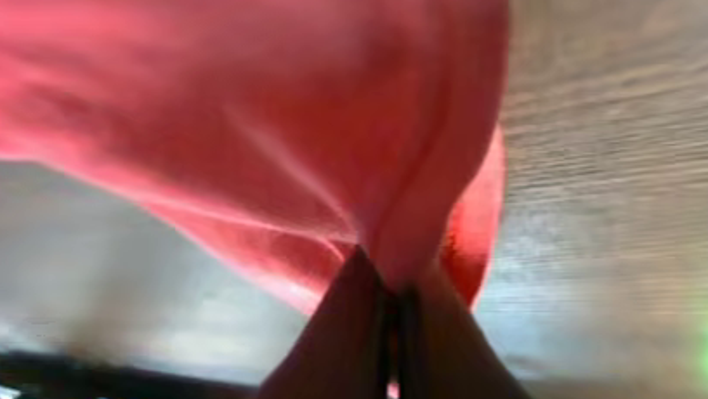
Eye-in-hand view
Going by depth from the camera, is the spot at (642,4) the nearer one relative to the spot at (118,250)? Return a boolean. True
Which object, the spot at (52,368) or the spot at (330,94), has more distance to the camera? spot at (52,368)
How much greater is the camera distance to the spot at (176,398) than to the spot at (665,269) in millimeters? 237
